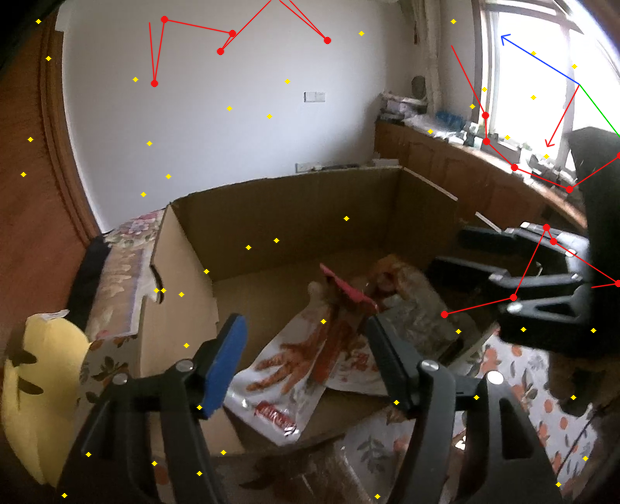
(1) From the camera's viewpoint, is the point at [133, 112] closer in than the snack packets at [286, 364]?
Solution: No.
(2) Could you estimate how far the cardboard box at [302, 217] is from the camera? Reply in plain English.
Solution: Estimated at 288 millimetres.
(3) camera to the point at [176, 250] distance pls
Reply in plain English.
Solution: Maybe 199 millimetres.
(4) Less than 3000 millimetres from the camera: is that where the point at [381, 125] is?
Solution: Yes.
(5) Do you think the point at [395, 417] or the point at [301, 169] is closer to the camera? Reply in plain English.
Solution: The point at [395, 417] is nearer the lens.
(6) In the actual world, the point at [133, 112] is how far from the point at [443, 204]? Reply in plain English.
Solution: My estimate is 1878 millimetres.
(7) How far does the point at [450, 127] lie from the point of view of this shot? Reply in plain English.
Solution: It's 1338 millimetres away.
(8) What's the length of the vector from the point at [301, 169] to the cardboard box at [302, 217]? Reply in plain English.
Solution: That's roughly 1757 millimetres.
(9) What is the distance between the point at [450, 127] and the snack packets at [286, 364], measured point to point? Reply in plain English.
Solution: Straight line: 1887 millimetres.
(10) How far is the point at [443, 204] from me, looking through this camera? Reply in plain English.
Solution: Close to 245 millimetres.
